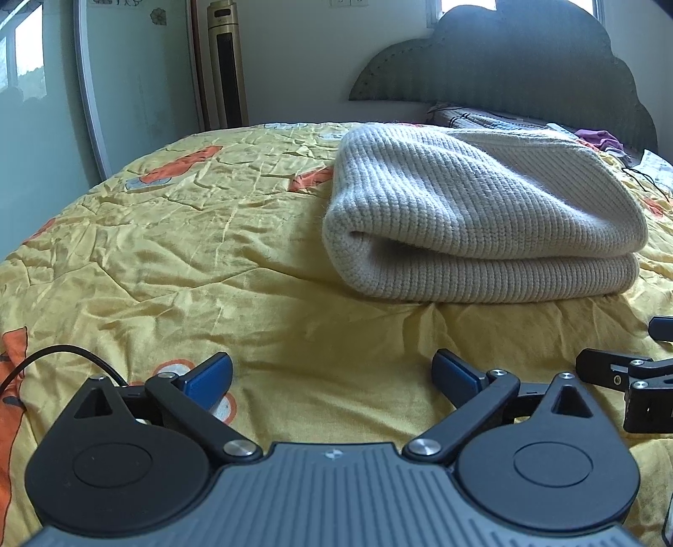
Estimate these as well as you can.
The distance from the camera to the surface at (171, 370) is 14 centimetres.
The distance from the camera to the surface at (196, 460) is 5 centimetres.
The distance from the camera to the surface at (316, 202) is 30 centimetres.
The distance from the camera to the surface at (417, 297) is 18 centimetres.
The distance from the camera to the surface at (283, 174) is 38 centimetres.
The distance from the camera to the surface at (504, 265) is 17 centimetres.
